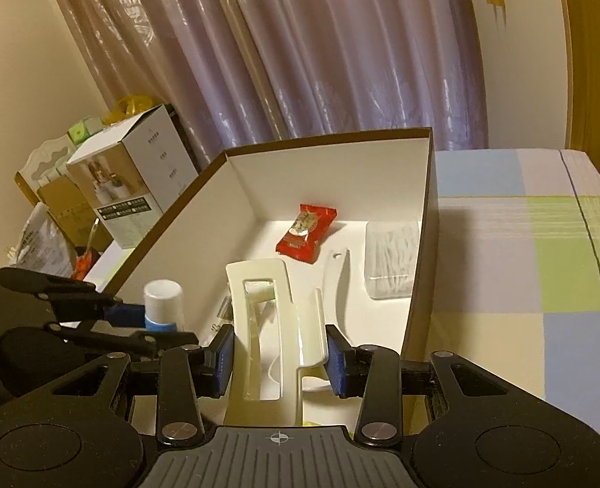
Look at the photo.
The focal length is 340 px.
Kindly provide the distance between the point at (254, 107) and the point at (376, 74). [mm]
~535 mm.
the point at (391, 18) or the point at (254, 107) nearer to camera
The point at (391, 18).
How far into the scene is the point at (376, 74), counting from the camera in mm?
~1203 mm.
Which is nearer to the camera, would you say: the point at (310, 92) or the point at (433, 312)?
The point at (433, 312).
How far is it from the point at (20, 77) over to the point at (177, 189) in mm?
~1528 mm.
